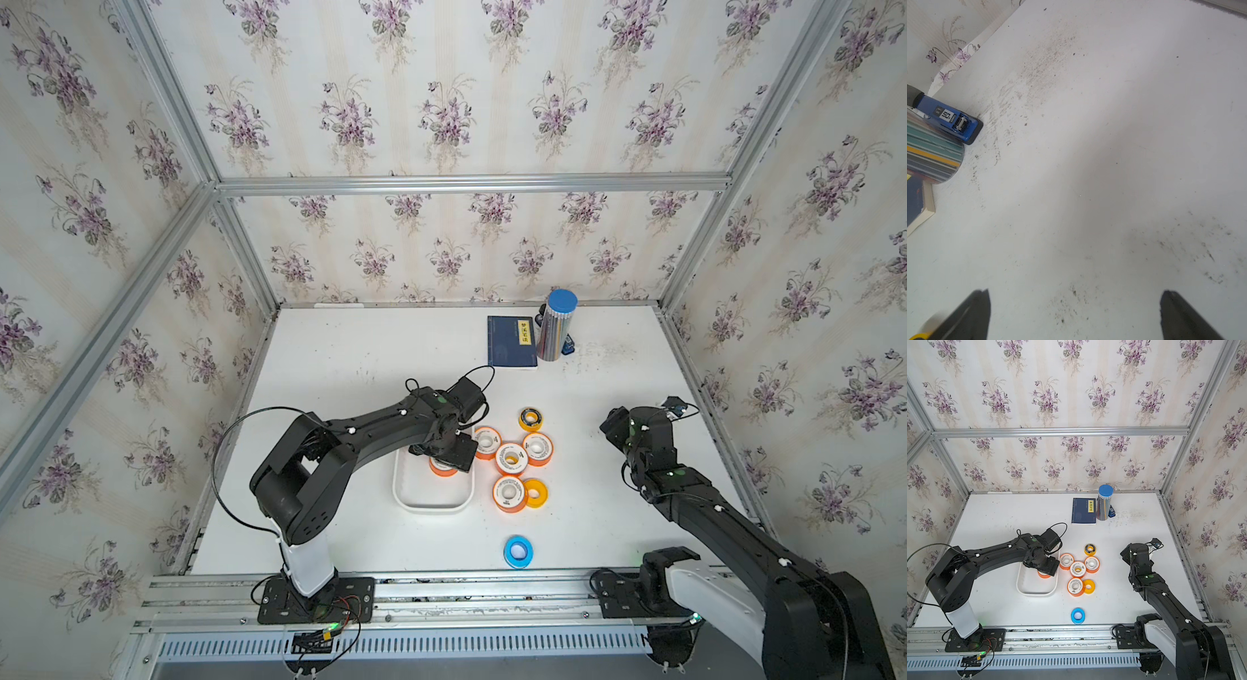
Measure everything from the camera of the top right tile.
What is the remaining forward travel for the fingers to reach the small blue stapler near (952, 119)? For the fingertips to be even with the small blue stapler near (952, 119), the arm must advance 0.238 metres.
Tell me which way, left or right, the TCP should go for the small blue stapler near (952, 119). Relative to the end effector, the small blue stapler near (952, 119) falls on the left.
